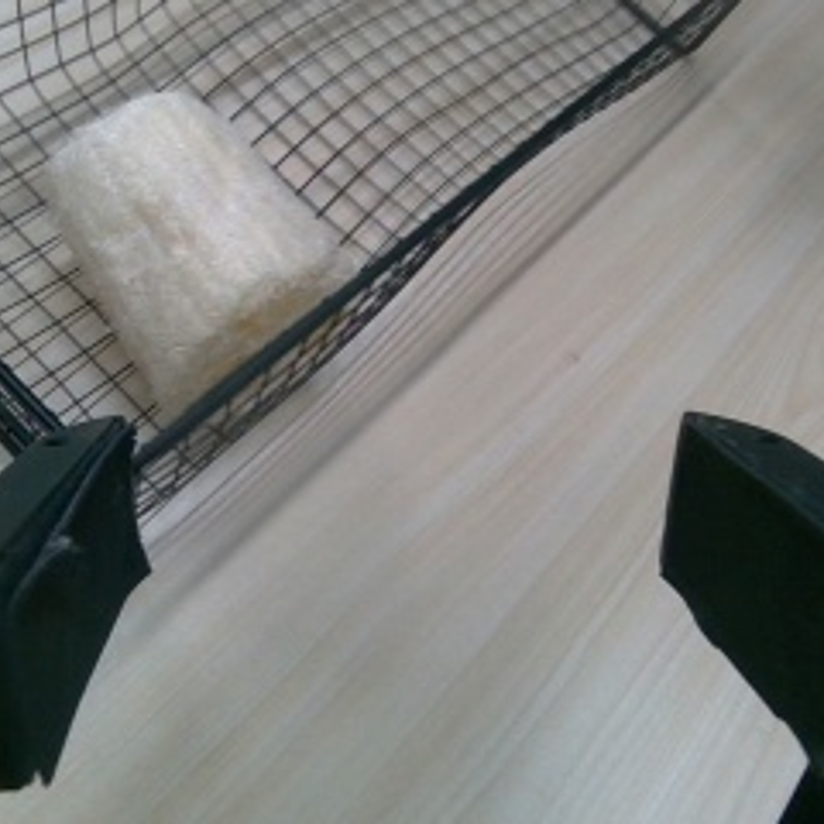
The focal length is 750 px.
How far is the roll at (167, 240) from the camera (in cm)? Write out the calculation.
True size ≈ 6.0 cm
Endpoints: (94, 301), (261, 164)
Size in the image = √((261 - 94)² + (301 - 164)²) = 216 px
Distance from the camera = focal length × true size / size in the image = 750 × 6.0 / 216 = 20.8 cm
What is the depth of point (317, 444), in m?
0.243
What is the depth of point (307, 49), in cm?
30.6
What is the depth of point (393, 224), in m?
0.284
